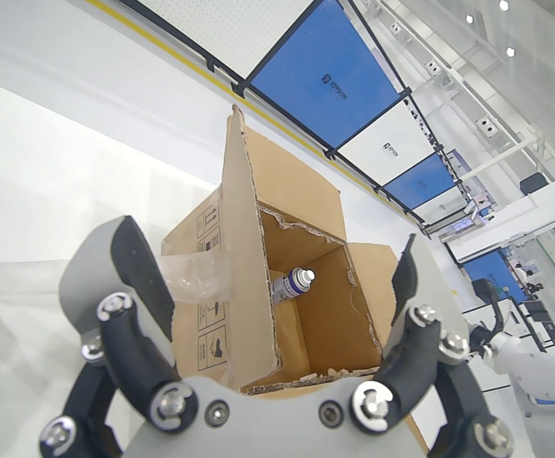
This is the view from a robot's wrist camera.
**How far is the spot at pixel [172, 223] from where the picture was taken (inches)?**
Roughly 18.1 inches.

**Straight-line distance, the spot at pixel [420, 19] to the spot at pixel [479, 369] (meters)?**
Roughly 7.317 meters.

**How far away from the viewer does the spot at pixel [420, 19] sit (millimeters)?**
Roughly 6001 millimeters.

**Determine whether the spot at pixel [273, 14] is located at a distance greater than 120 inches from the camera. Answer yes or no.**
No.

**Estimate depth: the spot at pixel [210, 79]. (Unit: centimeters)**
Roughly 214.0 centimeters.

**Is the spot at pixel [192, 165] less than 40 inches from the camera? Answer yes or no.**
No.

